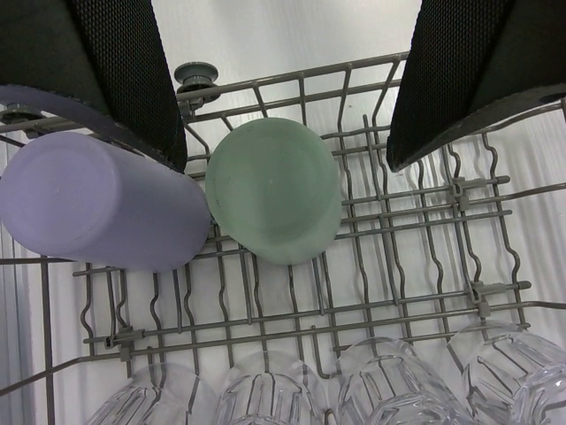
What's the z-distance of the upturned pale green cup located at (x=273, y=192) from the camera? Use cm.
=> about 15.2 cm
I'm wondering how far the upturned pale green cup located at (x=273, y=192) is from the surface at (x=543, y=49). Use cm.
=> about 10.7 cm
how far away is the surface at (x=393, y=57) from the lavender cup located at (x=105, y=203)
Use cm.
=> about 17.8 cm
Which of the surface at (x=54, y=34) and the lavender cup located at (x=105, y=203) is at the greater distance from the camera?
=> the lavender cup located at (x=105, y=203)
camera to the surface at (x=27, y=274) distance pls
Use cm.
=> about 30.6 cm
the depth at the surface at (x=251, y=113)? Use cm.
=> about 30.5 cm
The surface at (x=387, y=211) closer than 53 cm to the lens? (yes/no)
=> yes
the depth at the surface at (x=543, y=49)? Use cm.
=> about 6.0 cm
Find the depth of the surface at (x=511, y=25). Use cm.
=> about 6.9 cm
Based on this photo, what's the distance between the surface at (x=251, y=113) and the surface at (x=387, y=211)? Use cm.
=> about 14.4 cm
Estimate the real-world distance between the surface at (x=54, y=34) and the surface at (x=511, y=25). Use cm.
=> about 8.9 cm
